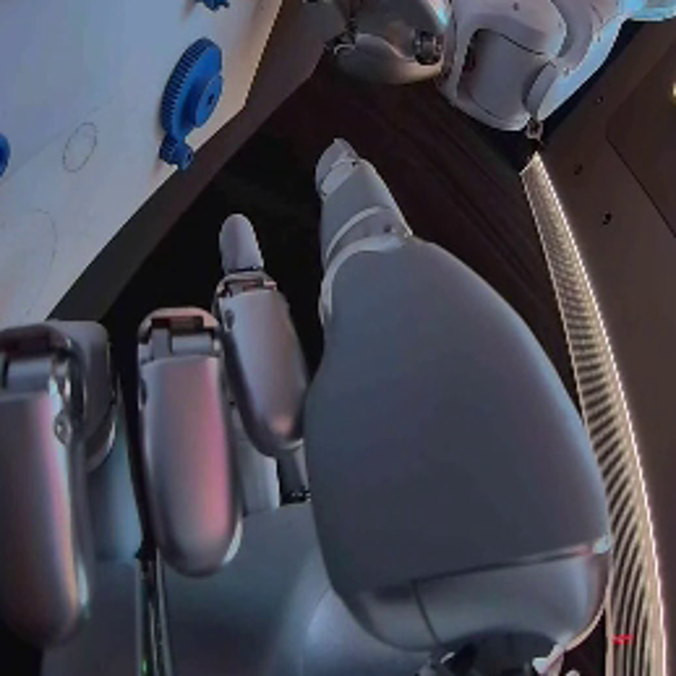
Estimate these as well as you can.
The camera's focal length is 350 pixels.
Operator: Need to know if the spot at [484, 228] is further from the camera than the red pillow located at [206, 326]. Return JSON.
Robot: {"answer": null}
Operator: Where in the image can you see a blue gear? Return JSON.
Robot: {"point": [191, 95]}
